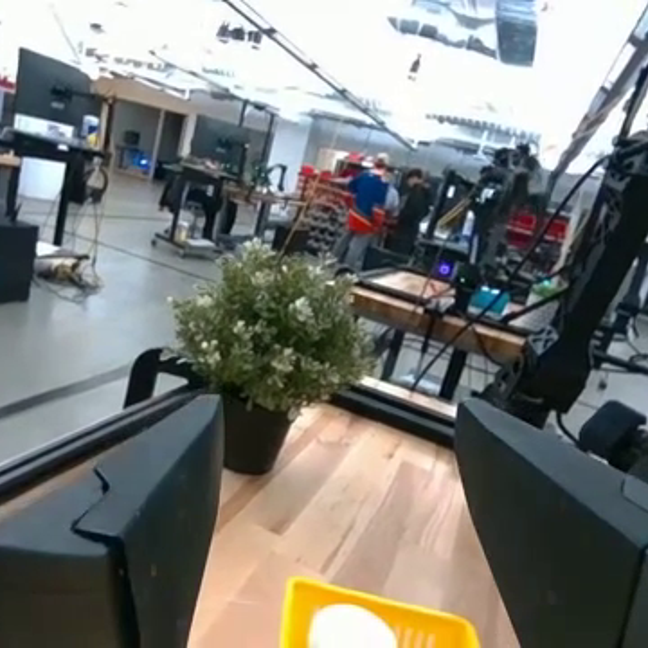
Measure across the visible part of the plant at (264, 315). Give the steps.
Real span ≈ 15.3 cm
Endpoints: (222, 266), (330, 393)
Span in pixels = sqrt((330 - 222)^2 + (393 - 266)^2) = 167 px
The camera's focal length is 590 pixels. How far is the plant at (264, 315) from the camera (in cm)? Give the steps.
Distance = focal length * real span / span in pixels = 590 * 15.3 / 167 = 54.1 cm
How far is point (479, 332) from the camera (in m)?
1.603
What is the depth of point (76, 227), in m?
4.782
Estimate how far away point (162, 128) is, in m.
5.116
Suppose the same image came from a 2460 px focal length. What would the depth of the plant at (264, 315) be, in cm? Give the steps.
Distance = focal length * real span / span in pixels = 2460 * 15.3 / 167 = 225.4 cm
